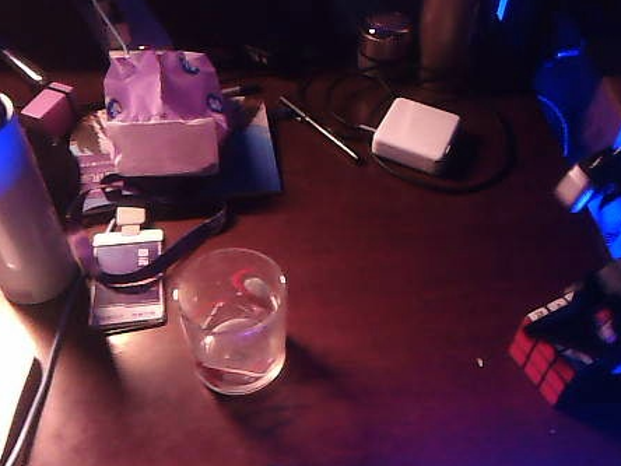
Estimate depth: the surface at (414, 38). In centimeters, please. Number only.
75.6
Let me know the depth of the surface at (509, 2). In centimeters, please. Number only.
100.3
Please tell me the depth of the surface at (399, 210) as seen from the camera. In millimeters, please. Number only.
641
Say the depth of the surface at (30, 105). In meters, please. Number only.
0.682
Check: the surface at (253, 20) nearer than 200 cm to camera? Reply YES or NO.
YES
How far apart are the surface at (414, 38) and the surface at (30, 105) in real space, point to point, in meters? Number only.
0.435
